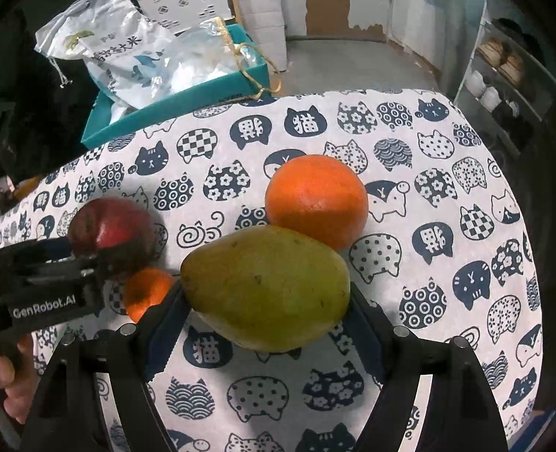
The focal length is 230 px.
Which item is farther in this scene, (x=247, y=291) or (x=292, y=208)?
(x=292, y=208)

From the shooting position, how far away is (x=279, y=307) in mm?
84

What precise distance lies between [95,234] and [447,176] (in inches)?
11.28

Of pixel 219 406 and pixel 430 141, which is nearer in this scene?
pixel 219 406

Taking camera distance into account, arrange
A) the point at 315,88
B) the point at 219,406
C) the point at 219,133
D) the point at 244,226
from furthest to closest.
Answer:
1. the point at 315,88
2. the point at 219,133
3. the point at 244,226
4. the point at 219,406

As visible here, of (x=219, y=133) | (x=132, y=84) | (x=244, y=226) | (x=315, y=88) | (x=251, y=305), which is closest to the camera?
(x=251, y=305)

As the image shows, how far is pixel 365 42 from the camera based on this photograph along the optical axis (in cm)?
106.8

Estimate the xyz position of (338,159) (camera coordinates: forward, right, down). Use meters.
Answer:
(0.190, 0.053, -0.058)

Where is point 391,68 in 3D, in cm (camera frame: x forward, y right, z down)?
(90.8, 62.8, -84.3)

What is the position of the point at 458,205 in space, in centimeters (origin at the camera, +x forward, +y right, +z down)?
(15.1, 15.6, -1.7)

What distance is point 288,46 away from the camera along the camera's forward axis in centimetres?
104.4

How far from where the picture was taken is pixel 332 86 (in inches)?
32.81

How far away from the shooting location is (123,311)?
6.02 inches

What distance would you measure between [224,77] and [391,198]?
28.5cm

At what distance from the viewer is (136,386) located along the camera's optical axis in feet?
0.146

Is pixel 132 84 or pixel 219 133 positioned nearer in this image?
pixel 219 133

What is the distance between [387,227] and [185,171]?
182mm

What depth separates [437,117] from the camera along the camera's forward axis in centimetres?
18.5

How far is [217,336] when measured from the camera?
0.145 meters

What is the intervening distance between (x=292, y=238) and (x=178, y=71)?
0.381m

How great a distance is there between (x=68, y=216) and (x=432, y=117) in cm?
43.2

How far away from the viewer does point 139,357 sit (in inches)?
2.33

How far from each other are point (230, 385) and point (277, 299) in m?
0.099
